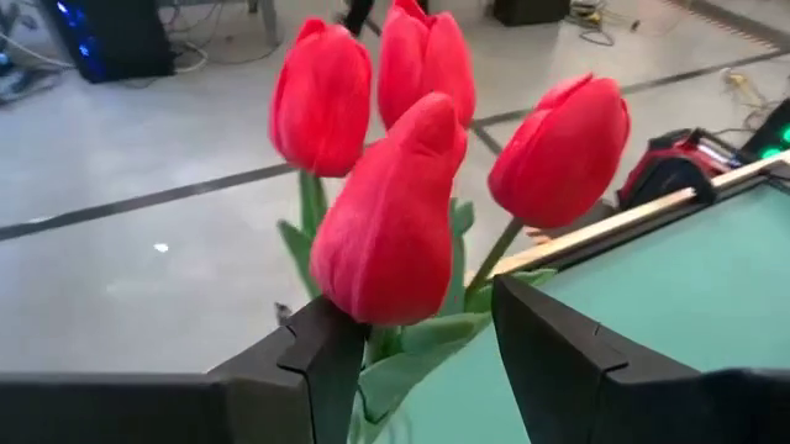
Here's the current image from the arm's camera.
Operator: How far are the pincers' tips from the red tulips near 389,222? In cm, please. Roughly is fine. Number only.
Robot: 4
